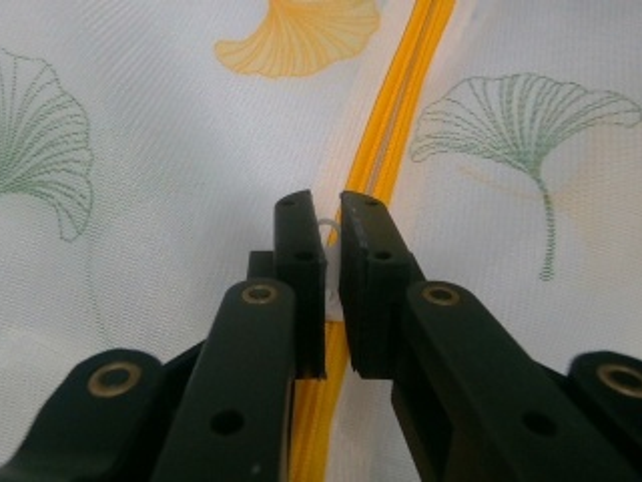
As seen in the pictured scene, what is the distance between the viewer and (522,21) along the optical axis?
5.88 inches

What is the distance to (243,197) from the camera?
113 mm

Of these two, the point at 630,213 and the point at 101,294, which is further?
the point at 630,213

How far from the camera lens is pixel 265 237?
11.1 centimetres

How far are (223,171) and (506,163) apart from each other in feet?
0.268

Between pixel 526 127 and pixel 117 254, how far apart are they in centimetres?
12.2

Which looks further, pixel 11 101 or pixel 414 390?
pixel 11 101

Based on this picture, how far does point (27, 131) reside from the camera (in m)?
0.107

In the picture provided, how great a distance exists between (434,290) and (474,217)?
0.201 ft

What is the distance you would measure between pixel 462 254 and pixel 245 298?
0.071m

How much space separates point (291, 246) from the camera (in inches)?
3.12

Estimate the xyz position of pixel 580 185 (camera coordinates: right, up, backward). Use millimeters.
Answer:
(77, 16, -133)

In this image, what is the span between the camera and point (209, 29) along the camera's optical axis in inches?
4.97

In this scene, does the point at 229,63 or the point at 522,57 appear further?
the point at 522,57

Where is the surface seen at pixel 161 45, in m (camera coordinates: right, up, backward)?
(-0.046, 0.056, -0.122)

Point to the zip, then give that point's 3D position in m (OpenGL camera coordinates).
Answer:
[394, 121], at (0.021, 0.035, -0.127)

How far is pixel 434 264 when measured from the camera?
11.7 cm

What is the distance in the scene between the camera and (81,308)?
9.7cm
